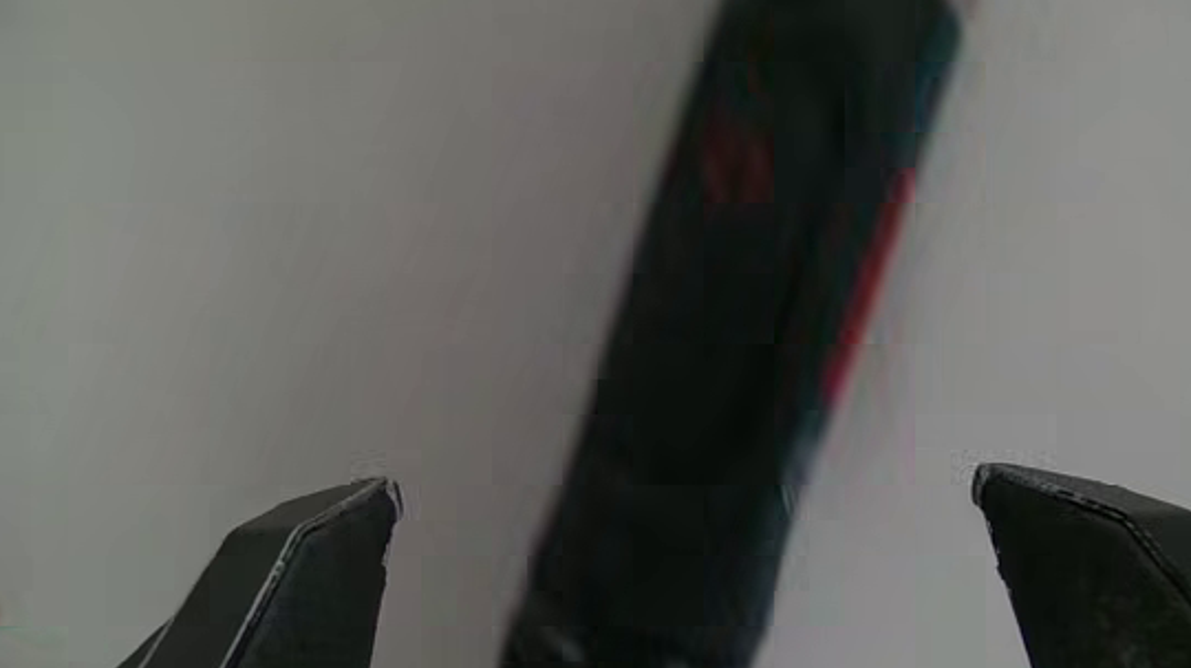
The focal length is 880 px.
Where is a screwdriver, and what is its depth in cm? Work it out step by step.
Pixel: (773, 228)
Endpoints: (593, 398), (806, 470)
Size in the image = sqrt((806 - 593)**2 + (470 - 398)**2) = 225 px
Physical size ~ 3.4 cm
Depth = focal length * physical size / size in the image = 880 * 3.4 / 225 = 13.3 cm
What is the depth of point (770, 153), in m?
0.12
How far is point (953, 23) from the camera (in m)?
0.13
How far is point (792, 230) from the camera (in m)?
0.12
